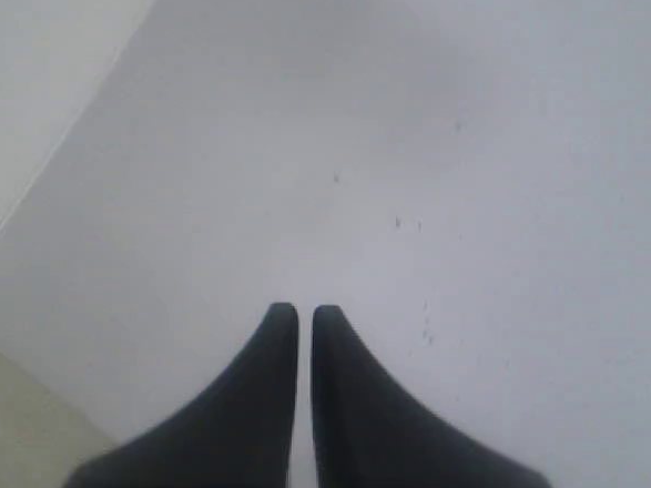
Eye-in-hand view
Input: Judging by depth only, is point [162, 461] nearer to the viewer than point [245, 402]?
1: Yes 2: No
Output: 1: Yes
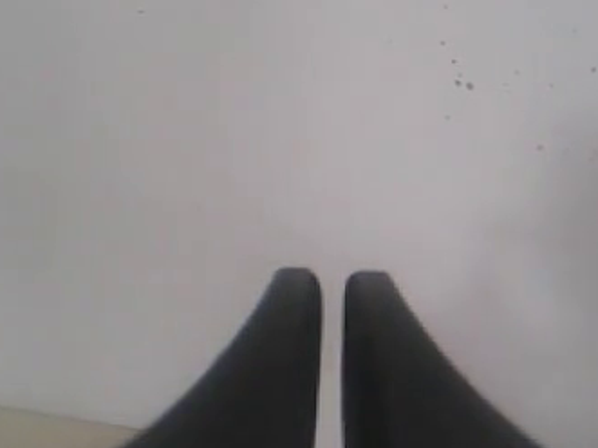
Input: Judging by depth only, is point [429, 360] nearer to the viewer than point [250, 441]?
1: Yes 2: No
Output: 2: No
